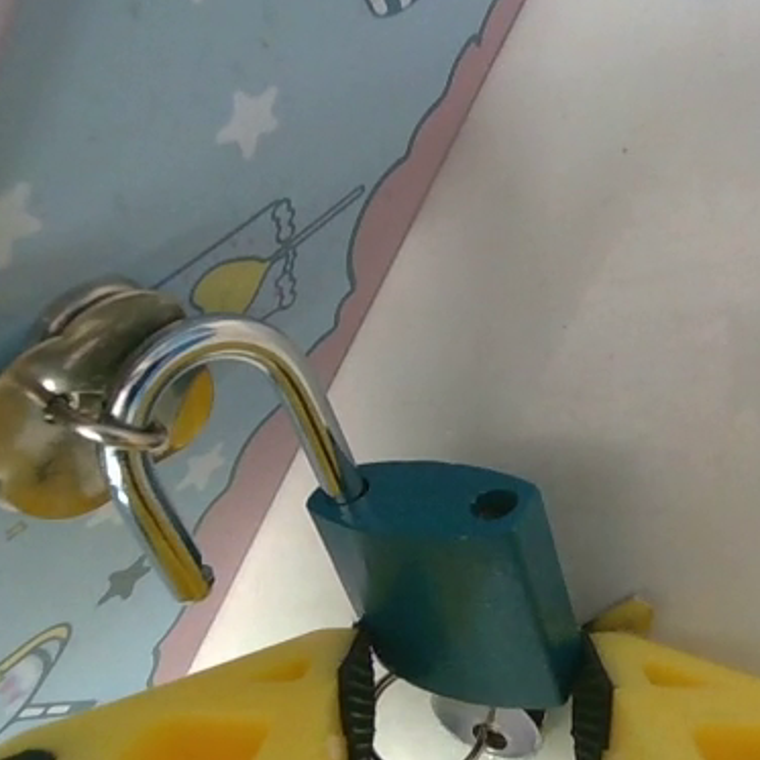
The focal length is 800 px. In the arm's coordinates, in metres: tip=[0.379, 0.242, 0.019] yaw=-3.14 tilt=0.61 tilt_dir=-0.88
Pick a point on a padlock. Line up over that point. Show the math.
Padlock: pixel (447, 579)
Where the gripper would land: (478, 671)
Offset right in the picture: about 0.003 m
Offset up in the picture: about 0.014 m
Picture right, in the arm's axes = (cos(yaw), sin(yaw)) = (cos(-3.14), sin(-3.14)) = (-1.000, -0.002)
Picture up, in the arm's axes = (-sin(yaw), cos(yaw)) = (0.002, -1.000)
Move = offset right * picture right + offset up * picture up = 0.003 * (-1.000, -0.002) + 0.014 * (0.002, -1.000) = (-0.003, -0.014) m
Goal = tip + move = (0.379, 0.242) + (-0.003, -0.014) = (0.376, 0.228) m
Distance to move = sqrt((-0.003)^2 + (-0.014)^2) = 0.014 m
Lined up before moving (within 0.02 m)? 0.014 < 0.02, so yes
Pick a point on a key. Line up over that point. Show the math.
Key: pixel (481, 732)
Where the gripper would land: (478, 671)
Offset right in the picture: about 0.000 m
Offset up in the picture: about -0.008 m
Picture right, in the arm's axes = (cos(yaw), sin(yaw)) = (cos(-3.14), sin(-3.14)) = (-1.000, -0.002)
Picture up, in the arm's axes = (-sin(yaw), cos(yaw)) = (0.002, -1.000)
Move = offset right * picture right + offset up * picture up = 0.000 * (-1.000, -0.002) + (-0.008) * (0.002, -1.000) = (0.000, 0.008) m
Goal = tip + move = (0.379, 0.242) + (0.000, 0.008) = (0.379, 0.250) m
Distance to move = sqrt(0.000^2 + 0.008^2) = 0.008 m
Lined up before moving (within 0.02 m)? 0.008 < 0.02, so yes
